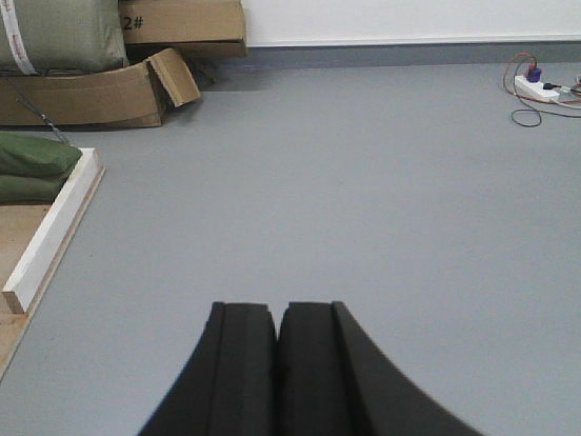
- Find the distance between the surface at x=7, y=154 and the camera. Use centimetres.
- 156.8 cm
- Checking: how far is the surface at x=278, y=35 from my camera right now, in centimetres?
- 243.9 cm
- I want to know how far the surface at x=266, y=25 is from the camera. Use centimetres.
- 240.8 cm
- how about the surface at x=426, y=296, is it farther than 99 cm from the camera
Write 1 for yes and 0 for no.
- 1
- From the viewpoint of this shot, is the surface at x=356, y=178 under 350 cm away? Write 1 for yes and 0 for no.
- 1
